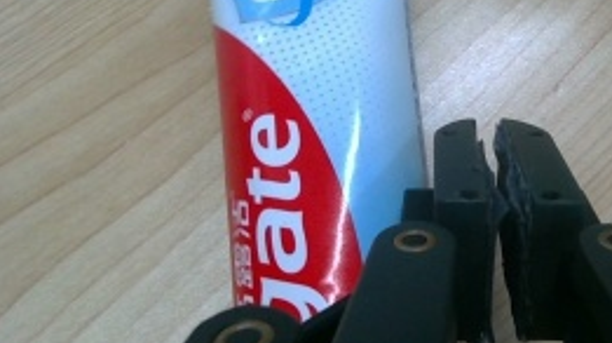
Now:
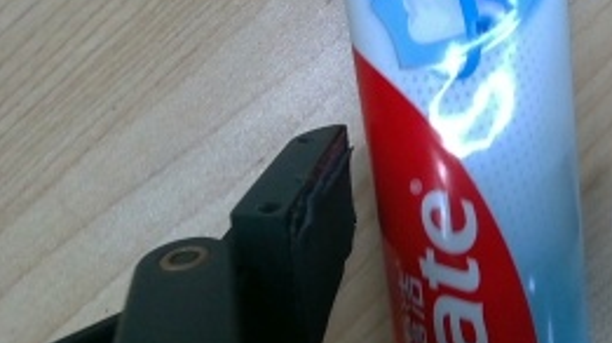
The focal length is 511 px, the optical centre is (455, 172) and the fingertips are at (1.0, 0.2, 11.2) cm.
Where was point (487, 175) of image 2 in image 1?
[311, 97]
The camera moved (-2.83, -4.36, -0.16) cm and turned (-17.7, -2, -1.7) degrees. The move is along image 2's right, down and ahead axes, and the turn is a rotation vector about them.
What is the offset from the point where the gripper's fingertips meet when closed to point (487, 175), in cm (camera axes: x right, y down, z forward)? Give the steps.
Match in image 1: (311, 97)
Lens distortion: small
Corrected for the turn = (311, 97) rotated by (17.7, 2, 1.7) degrees = (322, -81)
Parallax in y = -81 - 175 = -256 px
Pixels from centre = -81 - 172 = -253 px
Depth = (focal length × move down - pixels from centre × move ahead) / parallax = (511 × (-4.36) - (-253) × (-0.16)) / (-256) = (-2227.96 - 40.48) / (-256) = -2268.44 / (-256) = 8.9 cm
Right of the camera = (x - centre x) × depth / focal length = (487 - 455) × 8.9 / 511 = 0.6 cm
Down from the camera = (y - centre y) × depth / focal length = (175 - 172) × 8.9 / 511 = 0.1 cm
Offset = (right, down, depth) - fingertips = (0.6, 0.1, 8.9) - (1.0, 0.2, 11.2) = (-0.4, -0.1, -2.3) cm
Would closing now pinch that exact spot? yes
